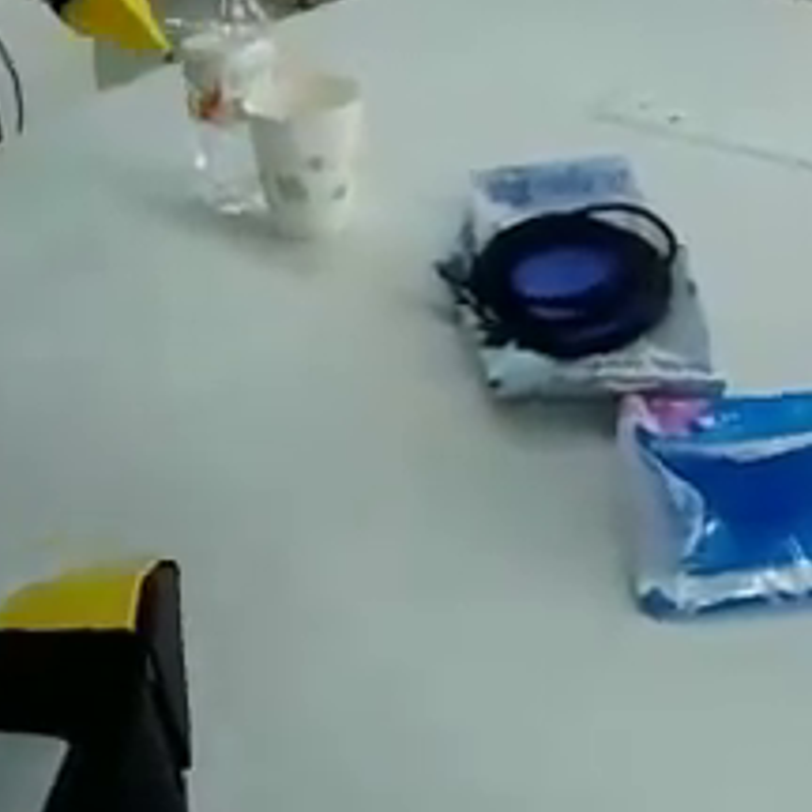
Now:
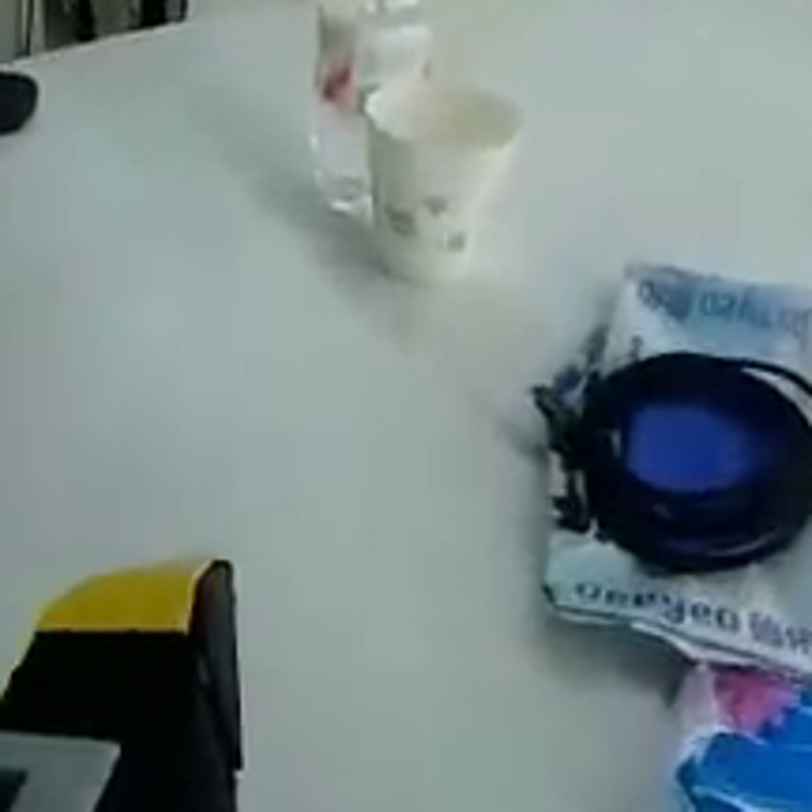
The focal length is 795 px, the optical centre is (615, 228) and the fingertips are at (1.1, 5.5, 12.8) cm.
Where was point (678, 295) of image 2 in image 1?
[517, 187]
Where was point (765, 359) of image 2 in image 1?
[600, 203]
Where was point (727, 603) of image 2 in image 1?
[629, 357]
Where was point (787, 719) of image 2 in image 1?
[709, 421]
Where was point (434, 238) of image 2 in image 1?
[321, 192]
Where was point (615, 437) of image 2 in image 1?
[507, 278]
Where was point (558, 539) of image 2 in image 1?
[487, 354]
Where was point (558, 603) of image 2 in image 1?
[504, 387]
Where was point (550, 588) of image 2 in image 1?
[495, 381]
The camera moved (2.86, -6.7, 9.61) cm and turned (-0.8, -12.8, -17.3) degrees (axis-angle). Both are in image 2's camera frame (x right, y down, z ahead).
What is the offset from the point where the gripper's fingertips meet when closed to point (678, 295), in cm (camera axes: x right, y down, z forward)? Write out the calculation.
In image 1: (517, 187)
Lens distortion: small
Corrected for the turn = (517, 187) rotated by (0.8, 12.8, 17.3) degrees = (711, 175)
Parallax in y = 175 − 295 = -120 px
Pixels from centre = 175 − 228 = -53 px
Depth = (focal length × move down − pixels from centre × move ahead) / parallax = (795 × (-6.7) − (-53) × 9.61) / (-120) = (-5326.5 − (-509.33)) / (-120) = -4817.17 / (-120) = 40.1 cm
Right of the camera = (x − centre x) × depth / focal length = (678 − 615) × 40.1 / 795 = 3.2 cm
Down from the camera = (y − centre y) × depth / focal length = (295 − 228) × 40.1 / 795 = 3.4 cm
From the fingertips = (right, down, depth) − fingertips = (3.2, 3.4, 40.1) − (1.1, 5.5, 12.8) = (2.1, -2.1, 27.3) cm
Is that point where the fingertips would close? no
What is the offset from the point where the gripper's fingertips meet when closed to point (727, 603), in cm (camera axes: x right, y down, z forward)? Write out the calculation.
In image 1: (629, 357)
Lens distortion: too large to triangulate
Depth ≈ 25.6 cm
Right of the camera ≈ 4.0 cm
Down from the camera ≈ 13.2 cm
From the fingertips = (right, down, depth) − fingertips = (4.0, 13.2, 25.6) − (1.1, 5.5, 12.8) = (2.9, 7.7, 12.8) cm
Is that point where the fingertips would close? no
